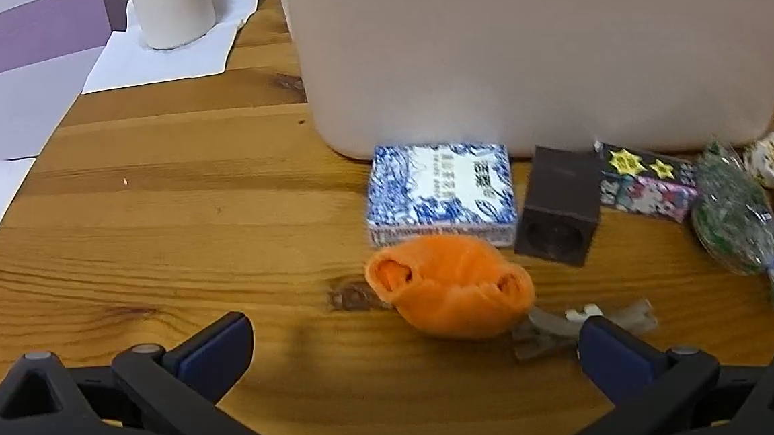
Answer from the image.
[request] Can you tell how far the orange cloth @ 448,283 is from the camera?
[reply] 18.7 centimeters
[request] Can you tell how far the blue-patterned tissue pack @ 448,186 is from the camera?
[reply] 22.0 centimeters
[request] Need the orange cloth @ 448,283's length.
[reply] 6.4 centimeters
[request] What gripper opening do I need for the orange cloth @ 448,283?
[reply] 4.0 centimeters
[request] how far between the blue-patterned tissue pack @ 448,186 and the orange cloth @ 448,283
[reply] 5.0 centimeters
